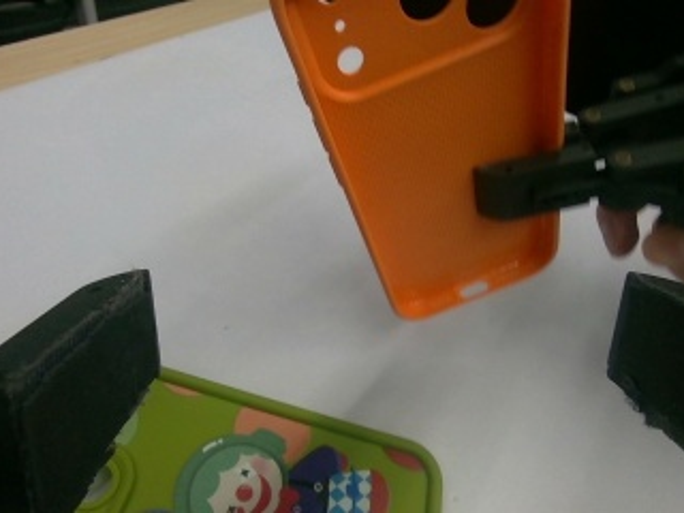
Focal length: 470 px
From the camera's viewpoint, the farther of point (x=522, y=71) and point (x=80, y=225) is point (x=80, y=225).
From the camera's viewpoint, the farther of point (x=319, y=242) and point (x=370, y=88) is point (x=319, y=242).
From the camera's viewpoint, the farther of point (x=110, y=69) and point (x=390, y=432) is point (x=110, y=69).
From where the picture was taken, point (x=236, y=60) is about 39.4 centimeters away.
